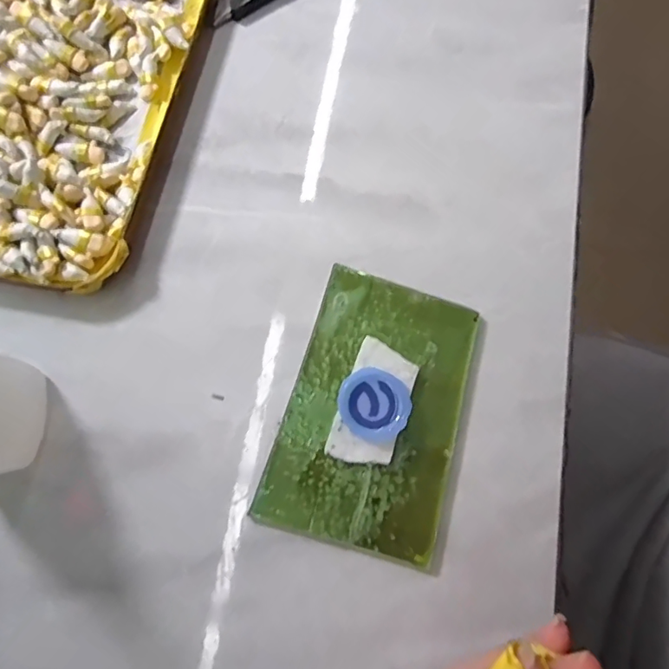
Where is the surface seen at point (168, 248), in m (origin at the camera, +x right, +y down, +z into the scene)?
(-0.071, -0.037, 0.219)

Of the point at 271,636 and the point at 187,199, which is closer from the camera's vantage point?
the point at 271,636

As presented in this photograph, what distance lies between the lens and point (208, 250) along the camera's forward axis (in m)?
0.22

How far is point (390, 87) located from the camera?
24.2cm

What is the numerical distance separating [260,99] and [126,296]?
0.366 feet

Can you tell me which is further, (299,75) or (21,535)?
(299,75)

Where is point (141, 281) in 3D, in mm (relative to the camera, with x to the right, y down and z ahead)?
(-82, -23, 216)

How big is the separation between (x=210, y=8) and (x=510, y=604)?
0.947 ft

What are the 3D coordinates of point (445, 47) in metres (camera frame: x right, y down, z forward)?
(0.054, -0.141, 0.249)

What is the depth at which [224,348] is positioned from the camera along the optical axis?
211 mm

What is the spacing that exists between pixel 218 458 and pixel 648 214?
1.15 metres

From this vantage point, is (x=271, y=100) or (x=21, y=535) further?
(x=271, y=100)

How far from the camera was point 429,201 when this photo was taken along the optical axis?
0.23 metres

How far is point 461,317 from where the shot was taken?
0.693 feet

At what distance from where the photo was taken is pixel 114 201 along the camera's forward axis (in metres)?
0.21

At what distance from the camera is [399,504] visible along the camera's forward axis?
19.1cm

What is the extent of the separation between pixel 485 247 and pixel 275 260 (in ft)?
0.30

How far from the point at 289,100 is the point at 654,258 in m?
1.08

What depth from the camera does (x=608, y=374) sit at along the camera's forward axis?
368mm

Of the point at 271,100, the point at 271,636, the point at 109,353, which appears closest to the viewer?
the point at 271,636

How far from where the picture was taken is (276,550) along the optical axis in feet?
0.62

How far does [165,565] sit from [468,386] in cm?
13.4

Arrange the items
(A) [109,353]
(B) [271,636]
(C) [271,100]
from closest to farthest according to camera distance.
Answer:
(B) [271,636] → (A) [109,353] → (C) [271,100]
